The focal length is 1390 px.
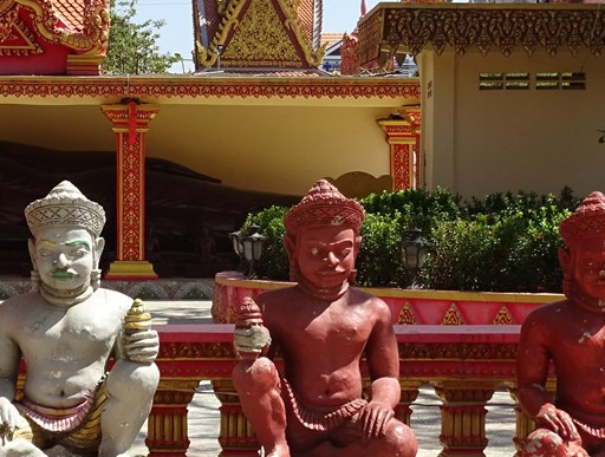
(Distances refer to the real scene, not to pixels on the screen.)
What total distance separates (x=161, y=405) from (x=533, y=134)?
11699mm

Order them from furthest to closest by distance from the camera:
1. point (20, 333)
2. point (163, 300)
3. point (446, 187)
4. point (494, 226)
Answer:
point (163, 300), point (446, 187), point (494, 226), point (20, 333)

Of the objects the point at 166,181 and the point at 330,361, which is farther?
the point at 166,181

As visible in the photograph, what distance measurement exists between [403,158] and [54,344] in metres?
16.5

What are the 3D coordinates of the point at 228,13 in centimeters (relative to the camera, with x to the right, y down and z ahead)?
(-116, -338, 2182)

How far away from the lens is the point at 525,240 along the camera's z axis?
37.2ft

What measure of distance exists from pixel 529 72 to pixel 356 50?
76.8 inches

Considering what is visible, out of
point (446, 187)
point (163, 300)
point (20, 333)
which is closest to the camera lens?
point (20, 333)

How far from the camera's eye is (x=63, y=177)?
69.2ft

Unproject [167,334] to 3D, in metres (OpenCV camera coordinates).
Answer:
(-0.45, 0.35, 4.62)

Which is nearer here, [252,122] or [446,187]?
[446,187]

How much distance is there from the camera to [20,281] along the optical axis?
786 inches

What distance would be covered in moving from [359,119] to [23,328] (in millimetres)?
18016

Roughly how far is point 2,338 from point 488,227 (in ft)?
26.0

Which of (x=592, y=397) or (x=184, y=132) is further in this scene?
(x=184, y=132)

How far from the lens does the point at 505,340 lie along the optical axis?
4742mm

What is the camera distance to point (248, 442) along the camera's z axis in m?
4.65

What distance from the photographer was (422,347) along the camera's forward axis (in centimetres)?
473

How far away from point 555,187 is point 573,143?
1.73ft

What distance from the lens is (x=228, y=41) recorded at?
21.6m

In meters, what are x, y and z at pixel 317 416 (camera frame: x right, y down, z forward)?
(0.04, 0.55, 4.14)

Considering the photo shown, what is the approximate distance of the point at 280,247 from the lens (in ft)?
44.3

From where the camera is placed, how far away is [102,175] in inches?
828
